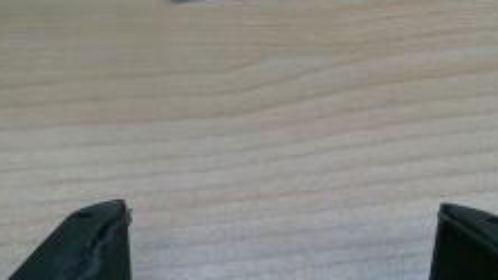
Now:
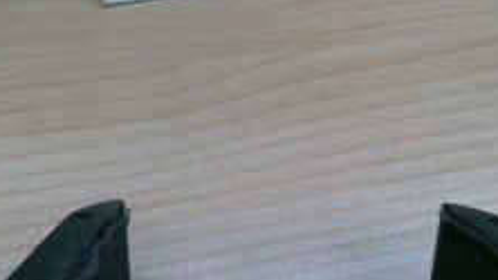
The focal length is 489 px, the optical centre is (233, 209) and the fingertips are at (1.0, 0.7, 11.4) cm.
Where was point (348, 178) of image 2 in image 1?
[413, 187]
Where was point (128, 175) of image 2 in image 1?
[192, 170]
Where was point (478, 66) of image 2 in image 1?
out of view
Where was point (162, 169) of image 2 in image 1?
[225, 166]
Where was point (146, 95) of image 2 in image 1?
[212, 92]
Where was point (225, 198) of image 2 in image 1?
[287, 199]
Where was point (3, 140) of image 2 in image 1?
[71, 128]
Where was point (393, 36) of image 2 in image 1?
[466, 45]
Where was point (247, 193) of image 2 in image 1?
[309, 196]
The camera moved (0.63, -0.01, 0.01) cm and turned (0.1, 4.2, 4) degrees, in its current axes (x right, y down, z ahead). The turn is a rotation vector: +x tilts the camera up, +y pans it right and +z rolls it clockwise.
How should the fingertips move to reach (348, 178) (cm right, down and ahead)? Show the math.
Match in image 1: (413, 187)
Lens distortion: small
With the camera's turn undone = (413, 187) rotated by (-0.1, -4.2, -4) degrees = (371, 177)
Disparity in x = 371 - 348 = 23 px
Pixels from centre = 371 - 233 = 138 px
Depth = (focal length * move right - pixels from centre * move ahead) / disparity = (489 * 0.63 - 138 * 0.01) / 23 = (308.07 - 1.38) / 23 = 306.69 / 23 = 13.3 cm
Right of the camera = (x - centre x) * depth / focal length = (348 - 233) * 13.3 / 489 = 3.1 cm
Down from the camera = (y - centre y) * depth / focal length = (178 - 209) * 13.3 / 489 = -0.8 cm
Offset = (right, down, depth) - fingertips = (3.1, -0.8, 13.3) - (1.0, 0.7, 11.4) = (2.1, -1.5, 1.9) cm
Between the fingers? no
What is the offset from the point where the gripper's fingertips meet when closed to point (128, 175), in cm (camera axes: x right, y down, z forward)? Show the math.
Match in image 1: (192, 170)
Lens distortion: small
With the camera's turn undone = (192, 170) rotated by (-0.1, -4.2, -4) degrees = (153, 175)
Disparity in x = 153 - 128 = 25 px
Pixels from centre = 153 - 233 = -80 px
Depth = (focal length * move right - pixels from centre * move ahead) / disparity = (489 * 0.63 - (-80) * 0.01) / 25 = (308.07 - (-0.8)) / 25 = 308.87 / 25 = 12.4 cm
Right of the camera = (x - centre x) * depth / focal length = (128 - 233) * 12.4 / 489 = -2.7 cm
Down from the camera = (y - centre y) * depth / focal length = (175 - 209) * 12.4 / 489 = -0.9 cm
Offset = (right, down, depth) - fingertips = (-2.7, -0.9, 12.4) - (1.0, 0.7, 11.4) = (-3.7, -1.6, 1.0) cm
Between the fingers? maybe
